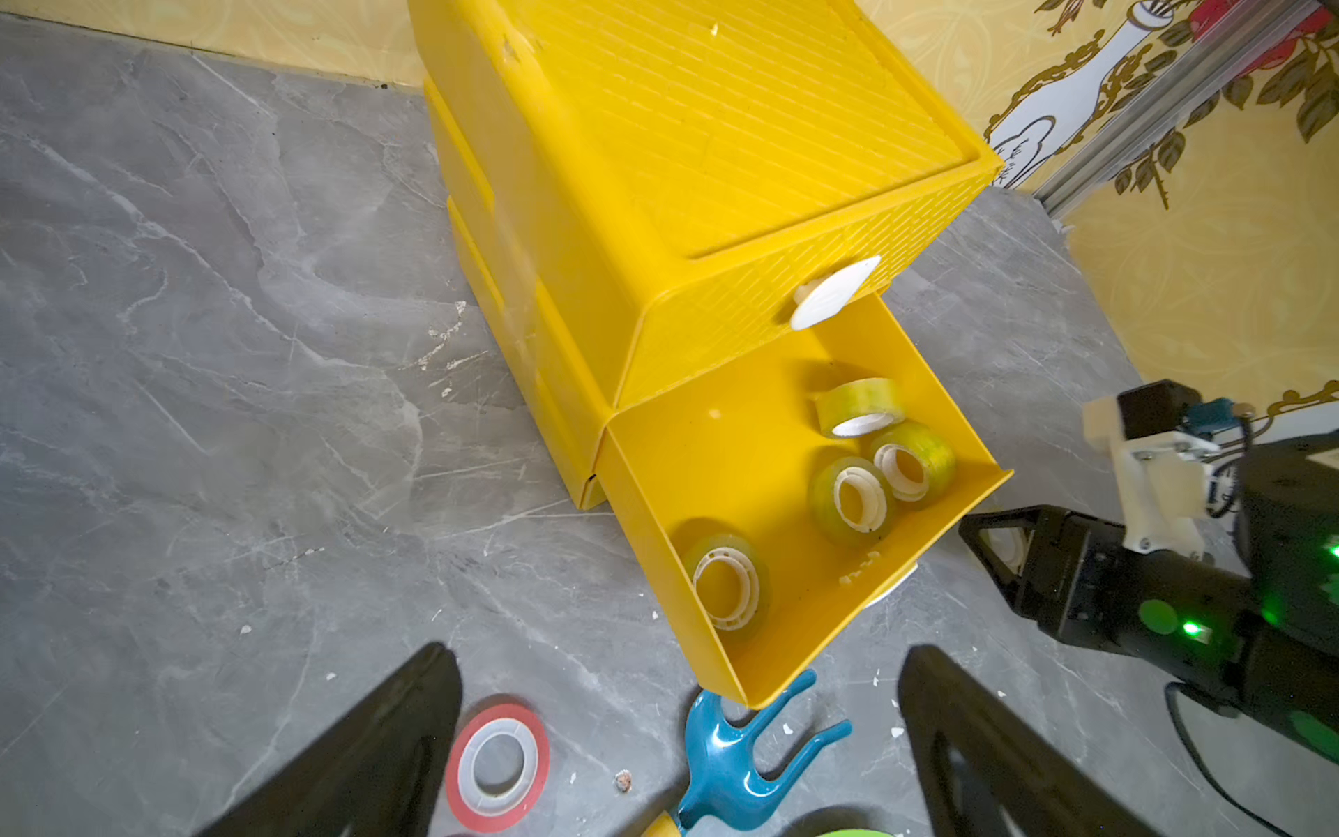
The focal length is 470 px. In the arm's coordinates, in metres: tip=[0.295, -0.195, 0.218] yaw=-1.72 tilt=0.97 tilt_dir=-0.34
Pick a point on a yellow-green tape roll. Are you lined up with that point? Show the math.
Yellow-green tape roll: at (858, 408)
Where the gripper would land if lowered vertically: (577, 664)
Offset right in the picture ≈ 0.141 m
Offset up in the picture ≈ 0.124 m
Picture right, in the arm's axes = (cos(yaw), sin(yaw)) = (cos(-1.72), sin(-1.72)) = (-0.149, -0.989)
Picture up, in the arm's axes = (-sin(yaw), cos(yaw)) = (0.989, -0.149)
Move = offset right × picture right + offset up × picture up = 0.141 × (-0.149, -0.989) + 0.124 × (0.989, -0.149) = (0.102, -0.158) m
Goal = tip + move = (0.295, -0.195) + (0.102, -0.158) = (0.397, -0.353) m
Length of the move = √(0.102² + (-0.158)²) = 0.188 m
Lined up (within 0.02 m)? 0.188 ≥ 0.02, so no
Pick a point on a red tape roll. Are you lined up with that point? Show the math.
Red tape roll: at (467, 794)
Where the gripper would land if lowered vertically: (577, 664)
Offset right in the picture ≈ -0.052 m
Offset up in the picture ≈ -0.056 m
Picture right, in the arm's axes = (cos(yaw), sin(yaw)) = (cos(-1.72), sin(-1.72)) = (-0.149, -0.989)
Picture up, in the arm's axes = (-sin(yaw), cos(yaw)) = (0.989, -0.149)
Move = offset right × picture right + offset up × picture up = -0.052 × (-0.149, -0.989) + (-0.056) × (0.989, -0.149) = (-0.048, 0.060) m
Goal = tip + move = (0.295, -0.195) + (-0.048, 0.060) = (0.247, -0.135) m
Length of the move = √((-0.048)² + 0.060²) = 0.077 m
Lined up (within 0.02 m)? 0.077 ≥ 0.02, so no
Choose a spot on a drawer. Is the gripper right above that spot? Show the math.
Drawer: at (708, 460)
Where the gripper would land if lowered vertically: (577, 664)
Offset right in the picture ≈ 0.061 m
Offset up in the picture ≈ 0.099 m
Picture right, in the arm's axes = (cos(yaw), sin(yaw)) = (cos(-1.72), sin(-1.72)) = (-0.149, -0.989)
Picture up, in the arm's axes = (-sin(yaw), cos(yaw)) = (0.989, -0.149)
Move = offset right × picture right + offset up × picture up = 0.061 × (-0.149, -0.989) + 0.099 × (0.989, -0.149) = (0.089, -0.075) m
Goal = tip + move = (0.295, -0.195) + (0.089, -0.075) = (0.384, -0.270) m
Length of the move = √(0.089² + (-0.075)²) = 0.116 m
Lined up (within 0.02 m)? 0.116 ≥ 0.02, so no
